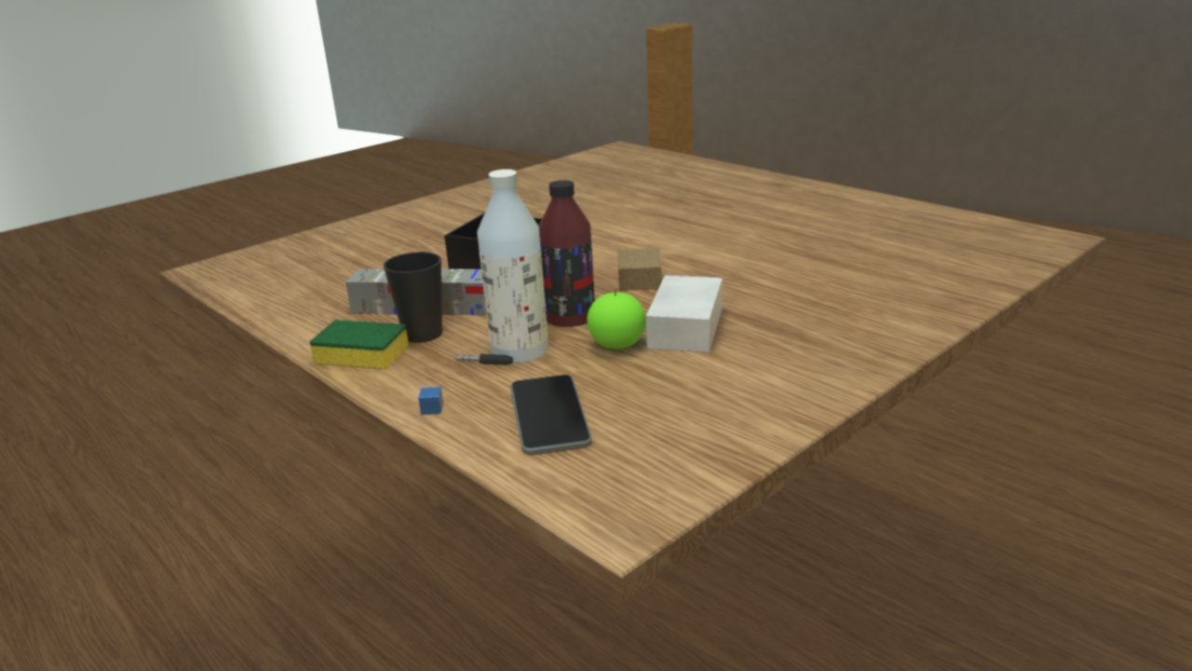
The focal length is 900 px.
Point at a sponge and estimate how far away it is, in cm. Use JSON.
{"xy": [359, 344], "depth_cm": 104.1}
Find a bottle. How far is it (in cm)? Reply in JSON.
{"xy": [512, 273], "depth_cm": 99.9}
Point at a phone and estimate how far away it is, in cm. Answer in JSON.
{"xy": [549, 415], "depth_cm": 91.9}
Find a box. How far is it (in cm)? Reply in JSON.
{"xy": [639, 269], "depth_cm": 120.7}
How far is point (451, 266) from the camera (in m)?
1.287
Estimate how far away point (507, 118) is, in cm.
549.2
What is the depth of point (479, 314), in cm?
117.1
